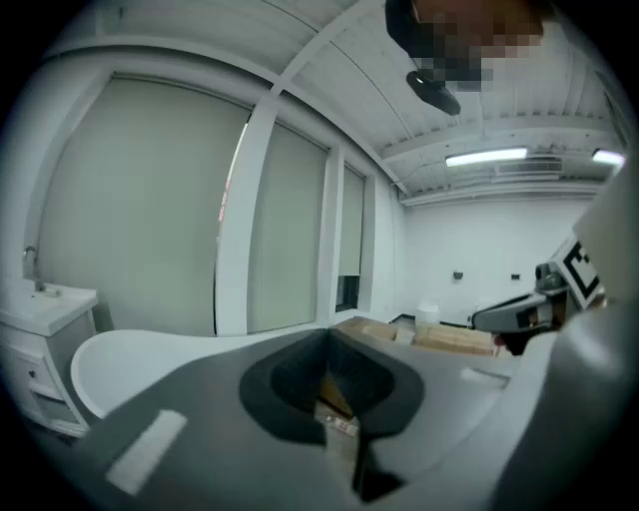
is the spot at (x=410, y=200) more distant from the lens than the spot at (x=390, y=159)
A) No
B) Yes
B
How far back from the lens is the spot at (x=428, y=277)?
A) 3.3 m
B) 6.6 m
A
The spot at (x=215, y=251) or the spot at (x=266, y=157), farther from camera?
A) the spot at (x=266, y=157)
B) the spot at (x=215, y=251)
A
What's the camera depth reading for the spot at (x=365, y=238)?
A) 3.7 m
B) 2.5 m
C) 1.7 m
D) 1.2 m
B
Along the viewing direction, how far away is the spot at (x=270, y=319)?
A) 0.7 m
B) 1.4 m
B
